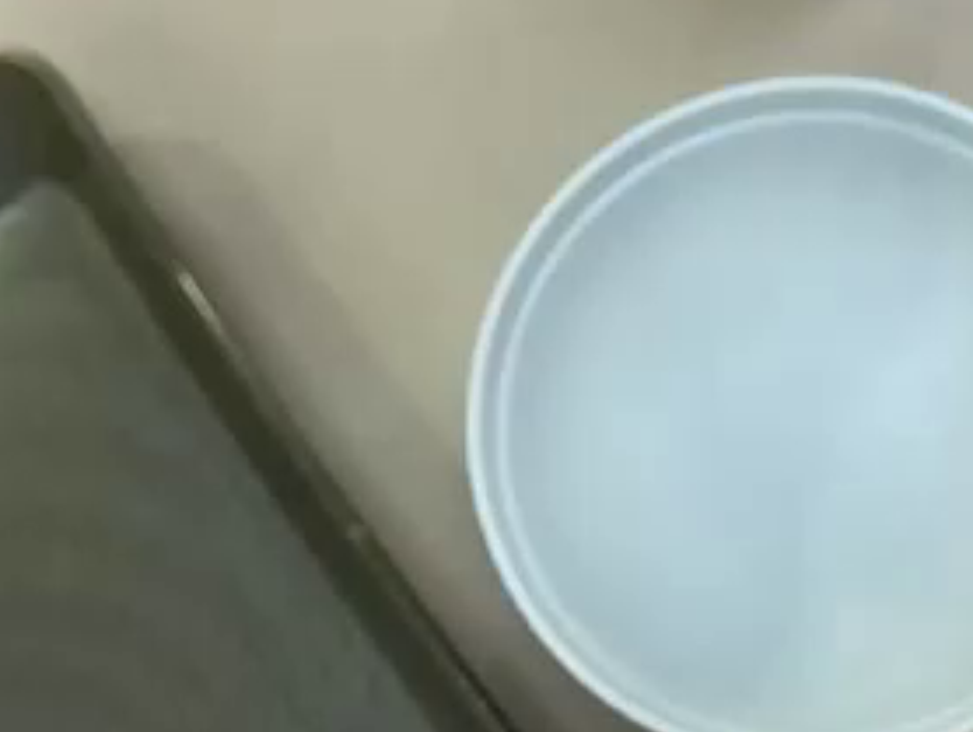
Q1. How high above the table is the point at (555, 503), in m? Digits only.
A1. 0.034

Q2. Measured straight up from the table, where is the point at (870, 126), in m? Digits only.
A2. 0.043

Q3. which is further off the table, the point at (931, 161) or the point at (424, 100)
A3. point at (931, 161)

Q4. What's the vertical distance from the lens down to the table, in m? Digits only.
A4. 0.244

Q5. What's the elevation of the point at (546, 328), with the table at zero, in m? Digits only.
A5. 0.041

